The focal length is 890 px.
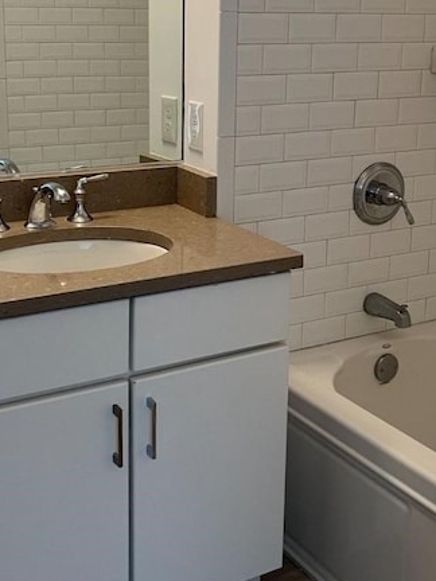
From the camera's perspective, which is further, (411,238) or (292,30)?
(411,238)

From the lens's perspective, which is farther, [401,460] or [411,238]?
[411,238]

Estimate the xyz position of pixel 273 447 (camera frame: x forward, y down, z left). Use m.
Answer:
(2.07, 0.35, -0.13)

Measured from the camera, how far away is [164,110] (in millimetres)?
2346

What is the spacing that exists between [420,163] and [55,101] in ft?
3.63

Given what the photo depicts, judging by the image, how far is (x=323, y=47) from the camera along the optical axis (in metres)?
2.31

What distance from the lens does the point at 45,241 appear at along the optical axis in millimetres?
2073

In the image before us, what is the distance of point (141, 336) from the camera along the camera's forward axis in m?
1.80

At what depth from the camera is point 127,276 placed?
1764 mm

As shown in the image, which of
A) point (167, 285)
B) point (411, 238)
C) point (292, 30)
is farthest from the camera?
point (411, 238)

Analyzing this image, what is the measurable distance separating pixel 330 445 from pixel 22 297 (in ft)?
3.00

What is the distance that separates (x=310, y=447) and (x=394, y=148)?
2.92 feet

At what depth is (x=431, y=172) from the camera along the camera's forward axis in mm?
2650

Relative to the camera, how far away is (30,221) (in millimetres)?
2087

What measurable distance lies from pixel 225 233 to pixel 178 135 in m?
0.39

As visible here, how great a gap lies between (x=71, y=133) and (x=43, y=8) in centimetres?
32

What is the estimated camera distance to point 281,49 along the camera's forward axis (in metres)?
2.24

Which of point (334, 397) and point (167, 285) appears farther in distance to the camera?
point (334, 397)

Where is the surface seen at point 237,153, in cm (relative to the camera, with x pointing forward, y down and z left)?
(227, -35, -5)

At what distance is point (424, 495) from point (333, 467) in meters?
0.31

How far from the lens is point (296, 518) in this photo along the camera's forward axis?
2377mm

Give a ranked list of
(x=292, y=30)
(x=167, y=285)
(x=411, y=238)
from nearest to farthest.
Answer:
(x=167, y=285) < (x=292, y=30) < (x=411, y=238)

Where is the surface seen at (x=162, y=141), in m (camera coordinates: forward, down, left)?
(2.36, -0.40, 0.15)
